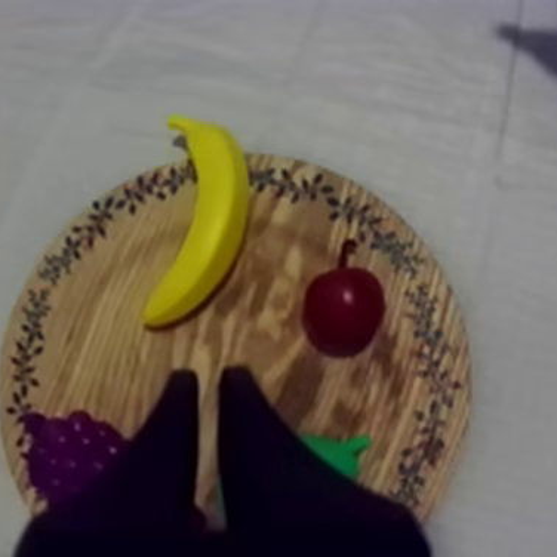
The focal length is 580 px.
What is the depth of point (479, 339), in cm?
34.7
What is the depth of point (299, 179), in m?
0.407
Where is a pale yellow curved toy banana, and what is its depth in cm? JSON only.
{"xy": [215, 234], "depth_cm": 37.8}
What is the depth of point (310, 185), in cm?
40.3
